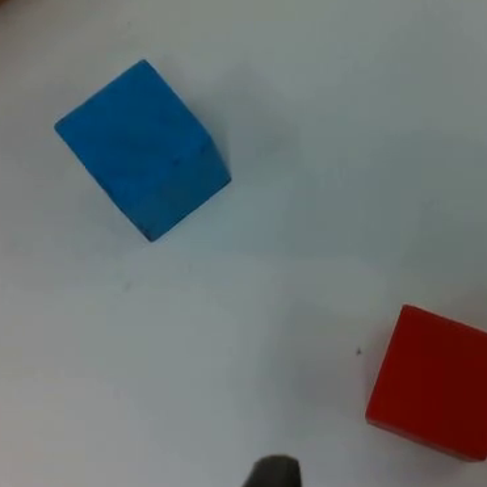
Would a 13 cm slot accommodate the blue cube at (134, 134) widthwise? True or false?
true
